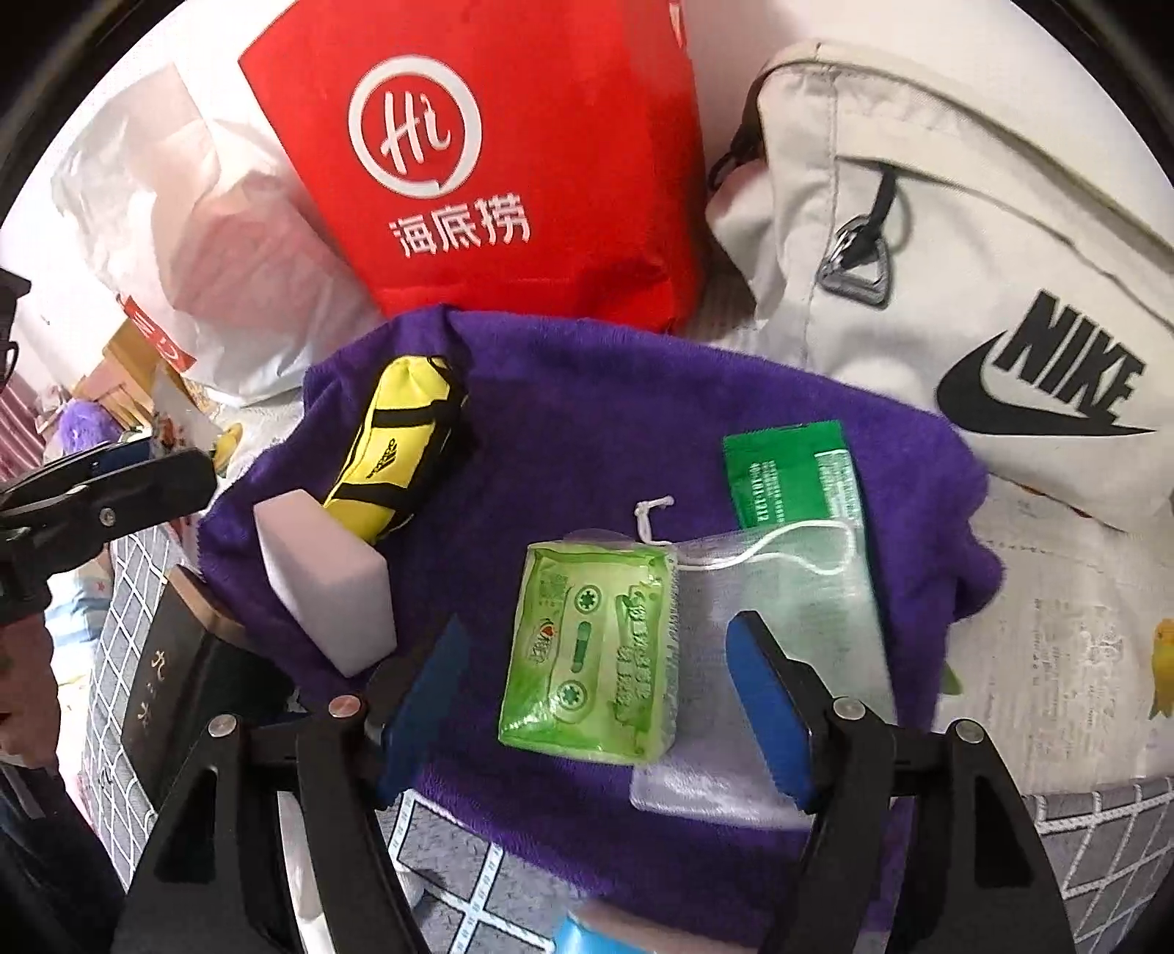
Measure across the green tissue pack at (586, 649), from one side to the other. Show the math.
Actual span ≈ 5.5 cm
Edges: (512, 642), (677, 659)
Apparent span = √((677 − 512)² + (659 − 642)²) = 166 px
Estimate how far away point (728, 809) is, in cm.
11.7
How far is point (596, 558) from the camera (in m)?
0.155
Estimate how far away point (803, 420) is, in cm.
18.3
